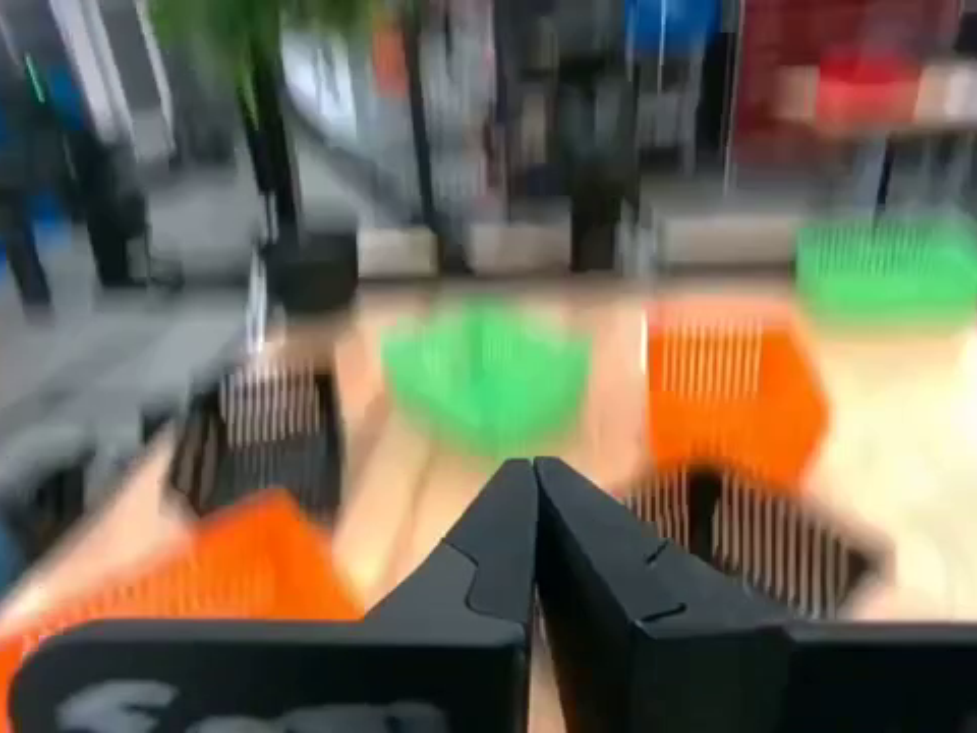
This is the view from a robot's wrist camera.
In camera coordinates, the black basket at (x=261, y=440) has a depth of 51.5 centimetres.
In camera coordinates, the orange basket at (x=735, y=400) has a depth of 51.8 centimetres.
In camera coordinates, the green slotted plastic basket at (x=487, y=373) has a depth of 58.1 centimetres.
The span of the green slotted plastic basket at (x=487, y=373) from edge to edge is 16.6 centimetres.
The vector from the orange basket at (x=735, y=400) to the green slotted plastic basket at (x=487, y=373) has a length of 20.4 centimetres.
